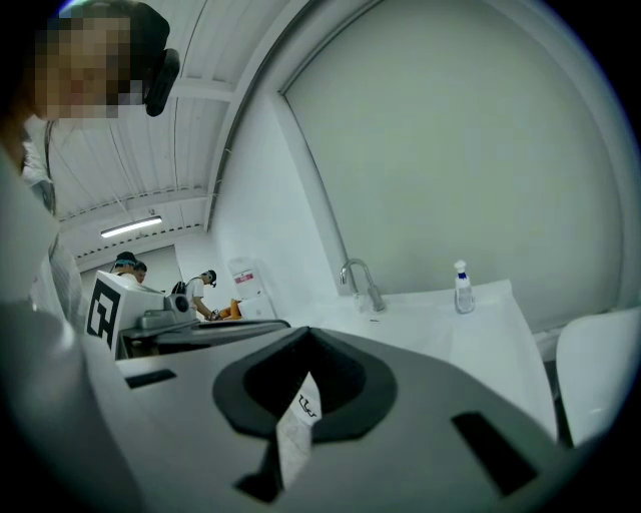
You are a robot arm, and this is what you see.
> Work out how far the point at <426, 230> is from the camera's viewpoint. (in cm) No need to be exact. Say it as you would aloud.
fifty-nine centimetres
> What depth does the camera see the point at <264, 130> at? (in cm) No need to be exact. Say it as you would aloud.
ninety-six centimetres
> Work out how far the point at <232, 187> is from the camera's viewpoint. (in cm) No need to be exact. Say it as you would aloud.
one hundred sixty-three centimetres
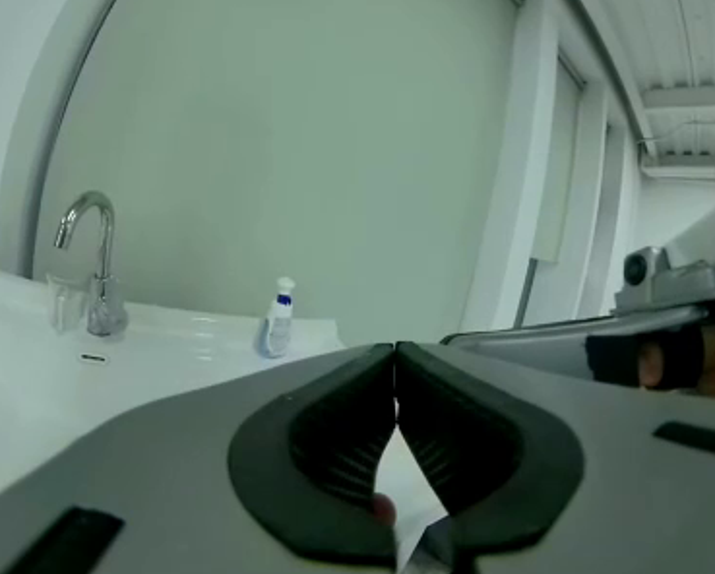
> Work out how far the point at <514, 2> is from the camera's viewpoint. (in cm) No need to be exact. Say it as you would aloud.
ninety-seven centimetres
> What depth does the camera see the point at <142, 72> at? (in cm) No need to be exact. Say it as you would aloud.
forty-nine centimetres
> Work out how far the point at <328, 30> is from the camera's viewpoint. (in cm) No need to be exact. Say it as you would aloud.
sixty-five centimetres
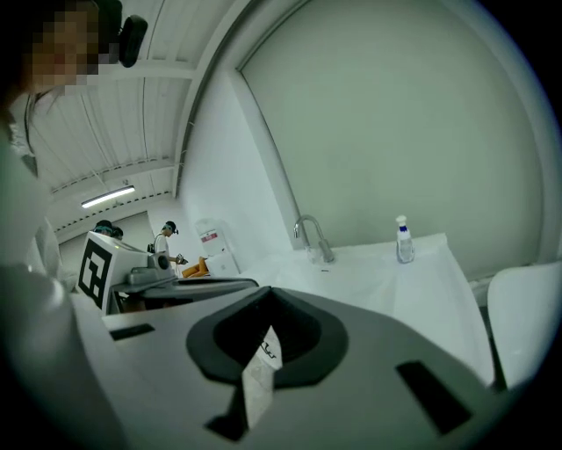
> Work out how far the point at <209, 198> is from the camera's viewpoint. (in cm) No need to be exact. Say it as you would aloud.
one hundred fifty-three centimetres
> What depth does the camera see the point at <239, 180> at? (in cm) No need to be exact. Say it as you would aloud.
one hundred one centimetres
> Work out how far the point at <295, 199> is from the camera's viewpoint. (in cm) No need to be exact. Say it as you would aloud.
ninety centimetres
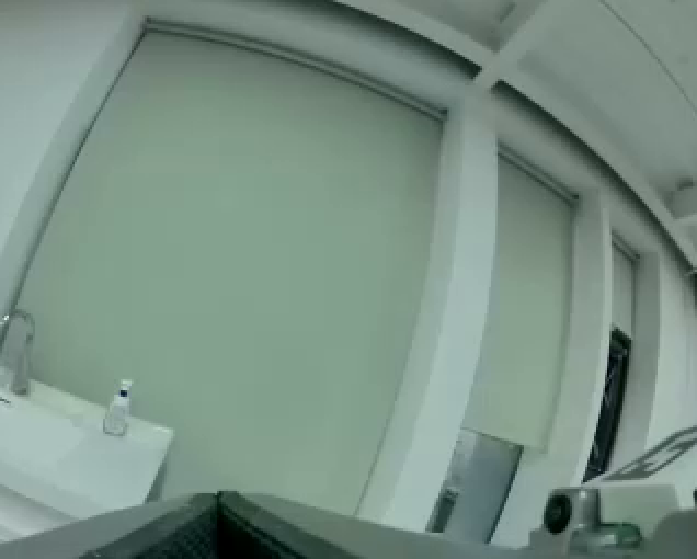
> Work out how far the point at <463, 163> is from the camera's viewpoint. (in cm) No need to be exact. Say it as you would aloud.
one hundred fifty-four centimetres
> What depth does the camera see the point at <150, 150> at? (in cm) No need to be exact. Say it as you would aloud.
one hundred fourteen centimetres
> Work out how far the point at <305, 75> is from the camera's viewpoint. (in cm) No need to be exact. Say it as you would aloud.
one hundred fifty-four centimetres
